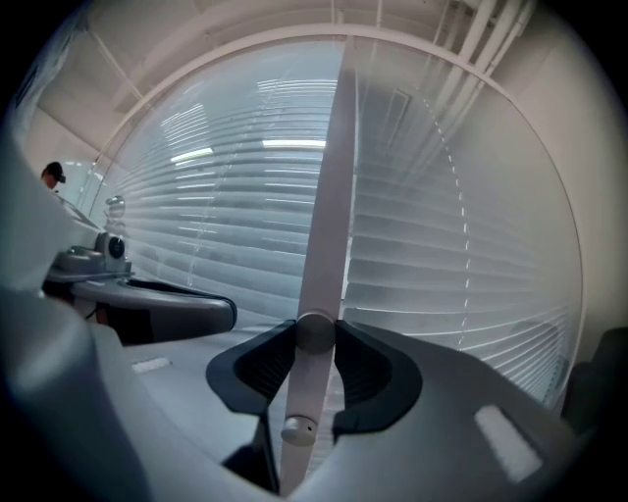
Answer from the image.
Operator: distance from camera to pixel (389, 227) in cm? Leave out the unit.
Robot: 15.4
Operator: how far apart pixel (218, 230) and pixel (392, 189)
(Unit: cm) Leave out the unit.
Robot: 22.2
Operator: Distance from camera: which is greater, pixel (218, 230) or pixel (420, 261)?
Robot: pixel (218, 230)
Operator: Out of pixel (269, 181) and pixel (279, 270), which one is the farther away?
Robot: pixel (269, 181)
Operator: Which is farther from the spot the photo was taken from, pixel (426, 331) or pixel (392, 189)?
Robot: pixel (392, 189)
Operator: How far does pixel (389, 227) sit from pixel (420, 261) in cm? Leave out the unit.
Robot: 5.2
